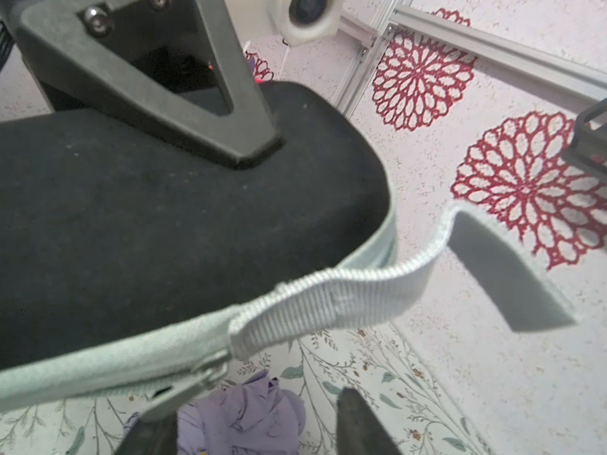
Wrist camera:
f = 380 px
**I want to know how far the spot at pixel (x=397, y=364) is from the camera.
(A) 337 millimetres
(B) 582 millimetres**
B

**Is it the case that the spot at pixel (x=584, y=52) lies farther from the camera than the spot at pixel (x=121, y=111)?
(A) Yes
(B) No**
A

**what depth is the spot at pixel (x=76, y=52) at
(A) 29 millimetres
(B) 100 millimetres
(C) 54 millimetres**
B

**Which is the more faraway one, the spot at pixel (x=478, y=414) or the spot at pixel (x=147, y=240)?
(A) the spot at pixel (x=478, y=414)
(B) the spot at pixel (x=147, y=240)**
A

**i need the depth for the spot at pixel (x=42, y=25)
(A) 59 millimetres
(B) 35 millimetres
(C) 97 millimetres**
C

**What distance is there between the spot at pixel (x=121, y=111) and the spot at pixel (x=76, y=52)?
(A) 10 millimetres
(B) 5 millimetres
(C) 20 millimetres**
C

